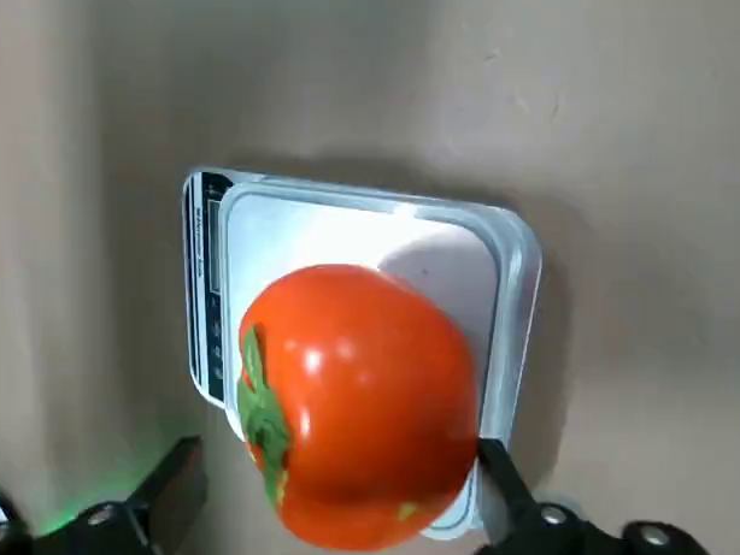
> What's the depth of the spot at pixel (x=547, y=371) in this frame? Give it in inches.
7.7
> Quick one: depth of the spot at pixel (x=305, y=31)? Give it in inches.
8.7
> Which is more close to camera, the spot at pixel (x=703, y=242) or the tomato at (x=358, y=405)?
tomato at (x=358, y=405)
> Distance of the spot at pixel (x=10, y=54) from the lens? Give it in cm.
37.0
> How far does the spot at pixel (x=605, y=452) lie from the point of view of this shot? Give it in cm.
19.0
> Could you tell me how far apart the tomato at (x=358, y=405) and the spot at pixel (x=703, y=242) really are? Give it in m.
0.129
